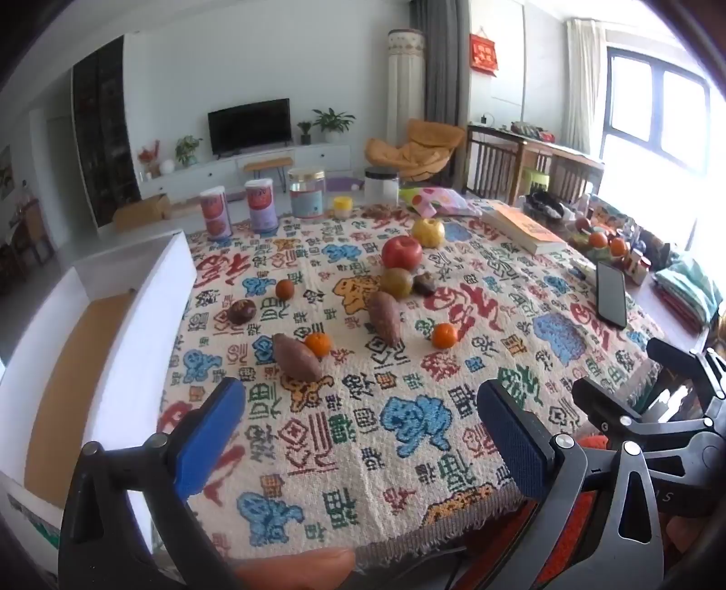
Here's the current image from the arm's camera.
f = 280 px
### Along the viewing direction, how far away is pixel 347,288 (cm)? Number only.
44.5

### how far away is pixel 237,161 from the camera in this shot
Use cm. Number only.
240.6

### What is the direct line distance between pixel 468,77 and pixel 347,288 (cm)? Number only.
263.4

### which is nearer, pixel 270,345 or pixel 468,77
pixel 270,345

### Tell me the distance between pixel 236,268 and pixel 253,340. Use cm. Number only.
20.2

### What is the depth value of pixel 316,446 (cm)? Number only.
24.8

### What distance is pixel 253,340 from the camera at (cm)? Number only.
36.0

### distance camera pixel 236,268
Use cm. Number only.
49.9

